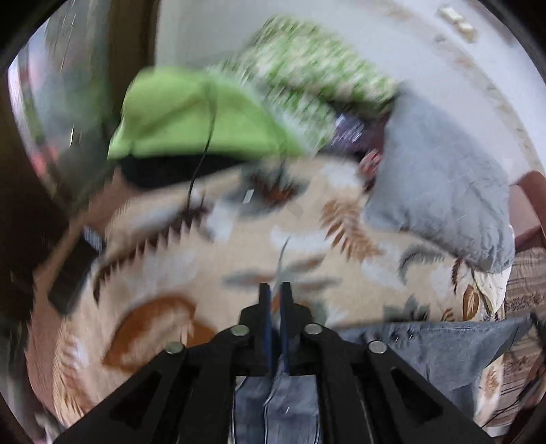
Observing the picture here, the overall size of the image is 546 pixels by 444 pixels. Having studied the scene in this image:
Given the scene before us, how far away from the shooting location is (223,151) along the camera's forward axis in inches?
12.39

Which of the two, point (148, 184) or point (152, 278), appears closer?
point (152, 278)

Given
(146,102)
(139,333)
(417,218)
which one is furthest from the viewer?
(417,218)

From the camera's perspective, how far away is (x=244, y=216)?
13.26 inches

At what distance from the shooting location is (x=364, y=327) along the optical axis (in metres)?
0.28

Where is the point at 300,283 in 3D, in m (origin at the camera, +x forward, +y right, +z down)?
(0.294, 0.041, 0.070)

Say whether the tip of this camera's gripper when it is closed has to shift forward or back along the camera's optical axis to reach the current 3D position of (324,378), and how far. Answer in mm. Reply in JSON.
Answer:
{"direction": "back", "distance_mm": 77}

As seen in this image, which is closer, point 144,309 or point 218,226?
point 144,309

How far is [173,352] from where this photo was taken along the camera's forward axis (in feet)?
0.20

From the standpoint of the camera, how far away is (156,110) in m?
0.24

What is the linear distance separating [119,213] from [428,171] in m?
0.59

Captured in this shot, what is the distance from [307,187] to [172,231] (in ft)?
0.86

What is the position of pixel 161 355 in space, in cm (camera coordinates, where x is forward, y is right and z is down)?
(6.1, -4.1, 4.5)

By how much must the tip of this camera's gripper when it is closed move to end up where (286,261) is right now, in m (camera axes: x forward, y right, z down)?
(0.180, 0.022, 0.005)

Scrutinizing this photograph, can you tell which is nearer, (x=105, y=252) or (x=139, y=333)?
(x=139, y=333)

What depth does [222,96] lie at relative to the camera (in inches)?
10.09

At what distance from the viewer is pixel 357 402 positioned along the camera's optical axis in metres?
0.04

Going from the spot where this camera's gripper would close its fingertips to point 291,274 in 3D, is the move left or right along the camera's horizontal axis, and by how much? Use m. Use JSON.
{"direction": "right", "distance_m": 0.028}

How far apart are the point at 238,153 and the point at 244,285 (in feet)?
0.69

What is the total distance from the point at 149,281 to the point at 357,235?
35.7cm

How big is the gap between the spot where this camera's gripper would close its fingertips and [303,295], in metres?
0.17

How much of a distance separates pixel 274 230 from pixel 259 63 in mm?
301

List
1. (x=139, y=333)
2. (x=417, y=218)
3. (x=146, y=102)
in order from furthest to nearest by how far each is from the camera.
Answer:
(x=417, y=218) > (x=146, y=102) > (x=139, y=333)

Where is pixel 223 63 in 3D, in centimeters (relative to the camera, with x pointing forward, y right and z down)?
(30.0, -9.7, -33.8)

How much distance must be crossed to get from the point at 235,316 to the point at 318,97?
42.1cm

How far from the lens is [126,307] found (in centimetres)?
20.5

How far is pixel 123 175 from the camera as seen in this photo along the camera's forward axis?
29.2 cm
